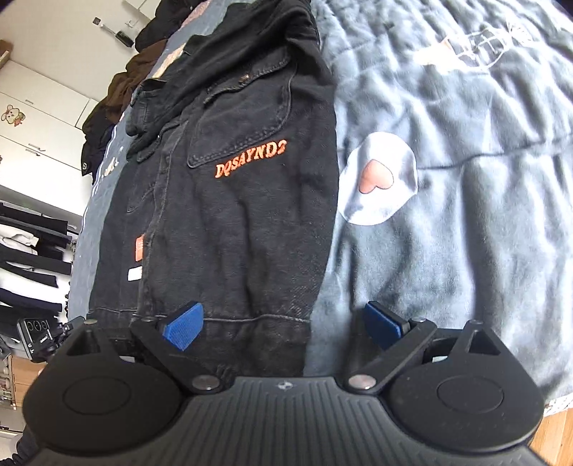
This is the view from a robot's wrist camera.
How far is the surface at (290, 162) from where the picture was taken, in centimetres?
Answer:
21.3
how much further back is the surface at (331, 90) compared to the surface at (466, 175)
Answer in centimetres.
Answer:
7.7
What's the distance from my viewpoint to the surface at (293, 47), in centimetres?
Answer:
25.8
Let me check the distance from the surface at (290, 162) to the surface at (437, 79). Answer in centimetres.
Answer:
14.4
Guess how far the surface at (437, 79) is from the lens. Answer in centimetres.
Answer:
15.5
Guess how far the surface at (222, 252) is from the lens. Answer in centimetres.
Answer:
21.6
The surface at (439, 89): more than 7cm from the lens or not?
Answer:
yes
